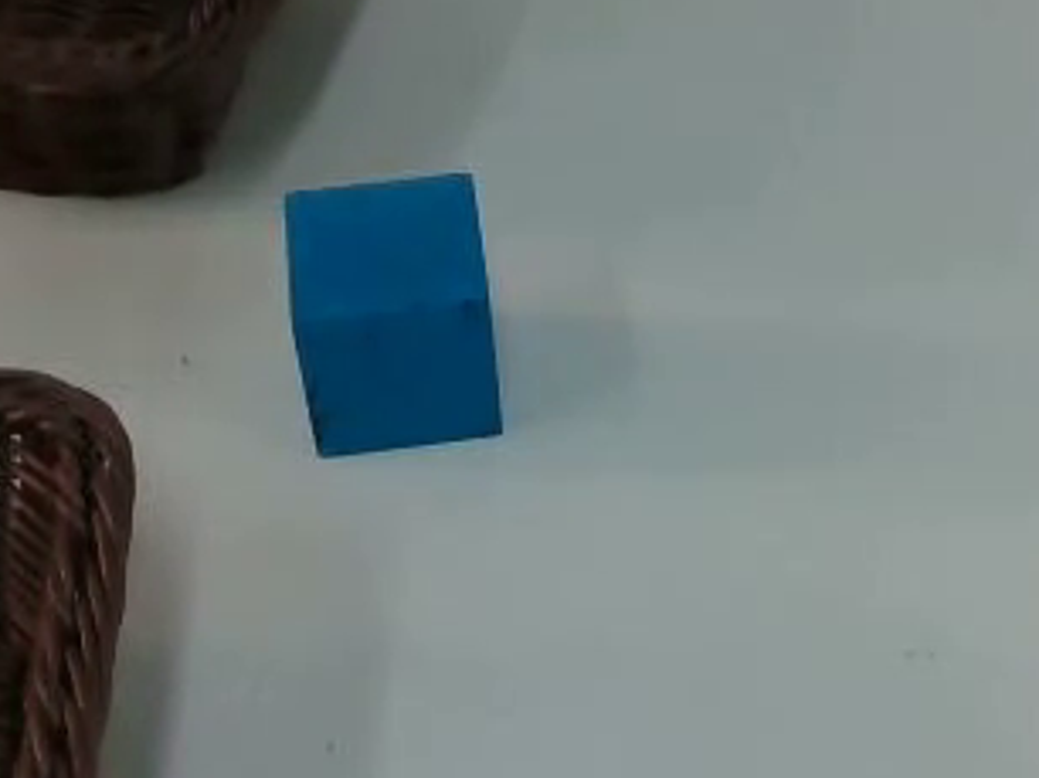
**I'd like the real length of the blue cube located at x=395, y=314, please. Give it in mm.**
roughly 68 millimetres

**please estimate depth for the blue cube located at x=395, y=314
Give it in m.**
roughly 0.500 metres

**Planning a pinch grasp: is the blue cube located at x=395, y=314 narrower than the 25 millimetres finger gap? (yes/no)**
no

